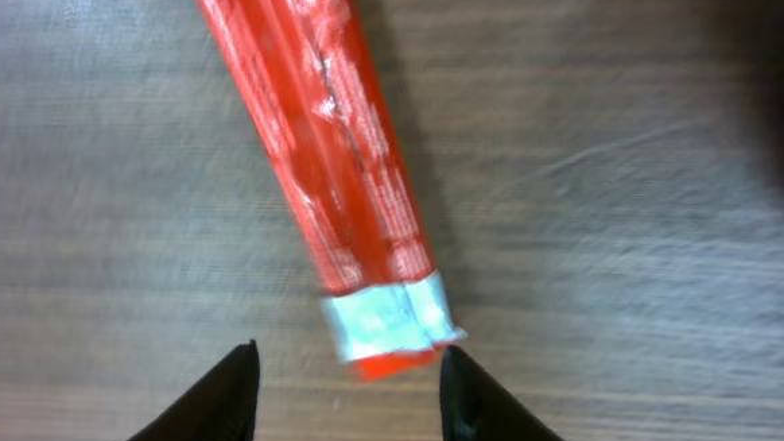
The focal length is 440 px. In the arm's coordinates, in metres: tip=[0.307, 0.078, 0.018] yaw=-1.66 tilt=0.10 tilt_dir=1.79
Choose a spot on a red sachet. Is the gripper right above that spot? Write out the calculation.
Red sachet: at (276, 6)
Going straight down, the gripper lands at: (354, 316)
Error right in the image ≈ -0.016 m
Error up in the image ≈ 0.071 m
Image right, in the arm's axes = (cos(yaw), sin(yaw)) = (cos(-1.66), sin(-1.66)) = (-0.089, -0.996)
Image up, in the arm's axes = (-sin(yaw), cos(yaw)) = (0.996, -0.089)
Move = error right × image right + error up × image up = -0.016 × (-0.089, -0.996) + 0.071 × (0.996, -0.089) = (0.072, 0.010) m
Goal = tip + move = (0.307, 0.078) + (0.072, 0.010) = (0.379, 0.088) m
Length of the move = √(0.072² + 0.010²) = 0.073 m
Lined up (within 0.02 m)? 0.073 ≥ 0.02, so no
